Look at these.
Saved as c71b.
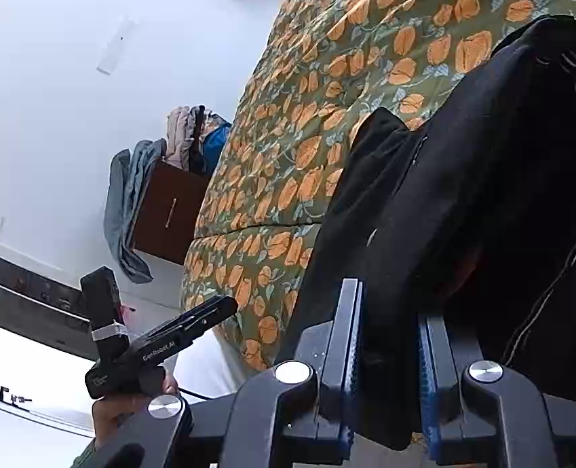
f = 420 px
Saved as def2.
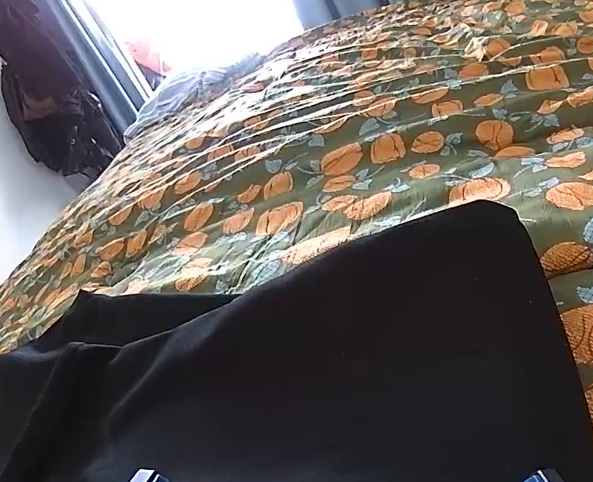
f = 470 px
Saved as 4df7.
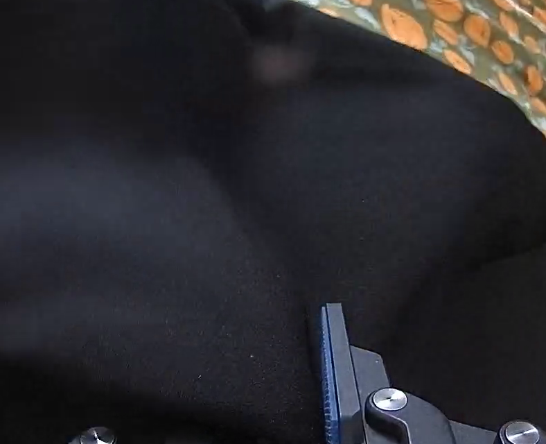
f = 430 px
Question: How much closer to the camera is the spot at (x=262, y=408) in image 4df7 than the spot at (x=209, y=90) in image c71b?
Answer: 7.4 feet

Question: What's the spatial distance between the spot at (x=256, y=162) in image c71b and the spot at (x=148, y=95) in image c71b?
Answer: roughly 5.7 feet

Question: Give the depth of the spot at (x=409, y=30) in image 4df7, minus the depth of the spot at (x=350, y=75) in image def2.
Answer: -1.7 feet

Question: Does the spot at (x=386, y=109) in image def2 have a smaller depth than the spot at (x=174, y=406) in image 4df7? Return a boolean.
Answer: false

